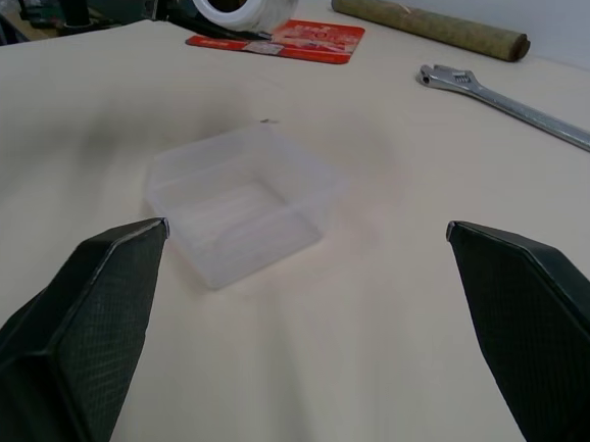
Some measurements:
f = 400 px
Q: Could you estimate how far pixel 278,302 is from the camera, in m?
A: I'd estimate 0.245 m.
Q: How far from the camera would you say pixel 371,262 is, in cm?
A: Roughly 27.6 cm from the viewpoint.
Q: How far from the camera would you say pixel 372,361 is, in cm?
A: Around 21.4 cm.
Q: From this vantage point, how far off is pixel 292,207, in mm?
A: Roughly 243 mm.
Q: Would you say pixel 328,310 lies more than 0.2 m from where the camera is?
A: Yes
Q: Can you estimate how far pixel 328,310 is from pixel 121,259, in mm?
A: Just about 182 mm.
